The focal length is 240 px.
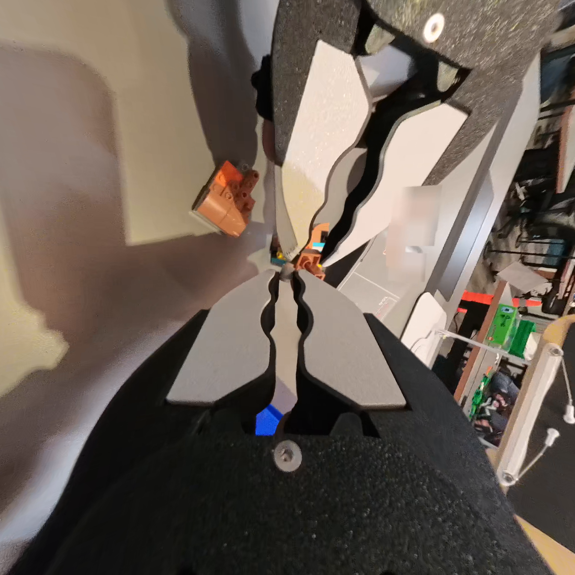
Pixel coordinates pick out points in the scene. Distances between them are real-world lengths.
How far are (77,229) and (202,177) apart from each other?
0.252ft

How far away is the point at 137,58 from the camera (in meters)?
0.128

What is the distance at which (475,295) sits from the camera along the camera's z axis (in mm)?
2870

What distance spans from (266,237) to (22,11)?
6.14 inches

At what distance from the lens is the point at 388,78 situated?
10.2 cm

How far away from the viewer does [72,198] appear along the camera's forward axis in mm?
125

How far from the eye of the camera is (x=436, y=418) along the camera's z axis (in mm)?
61

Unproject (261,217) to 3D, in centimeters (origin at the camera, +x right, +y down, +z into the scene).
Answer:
(-2.1, -5.6, 19.4)

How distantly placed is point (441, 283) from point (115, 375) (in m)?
0.501

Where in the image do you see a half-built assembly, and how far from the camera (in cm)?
(225, 199), 15.8 cm

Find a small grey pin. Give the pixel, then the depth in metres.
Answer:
(286, 271), 0.139 metres

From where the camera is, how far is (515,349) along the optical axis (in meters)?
1.535

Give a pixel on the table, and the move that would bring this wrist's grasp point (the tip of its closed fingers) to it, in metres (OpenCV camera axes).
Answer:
(155, 124), offset (-0.075, -0.085, -0.006)

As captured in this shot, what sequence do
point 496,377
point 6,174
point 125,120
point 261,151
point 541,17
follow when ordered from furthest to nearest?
point 496,377 → point 261,151 → point 125,120 → point 6,174 → point 541,17

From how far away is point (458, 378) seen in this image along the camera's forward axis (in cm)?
150.2

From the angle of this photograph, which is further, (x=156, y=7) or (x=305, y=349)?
(x=156, y=7)

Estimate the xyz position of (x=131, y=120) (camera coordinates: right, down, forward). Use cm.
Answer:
(-8.5, -9.1, 13.2)

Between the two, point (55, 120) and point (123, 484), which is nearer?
point (123, 484)

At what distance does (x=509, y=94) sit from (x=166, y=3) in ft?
0.570

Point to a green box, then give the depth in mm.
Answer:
(502, 323), 1332 mm

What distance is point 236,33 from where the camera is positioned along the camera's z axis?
0.502 ft
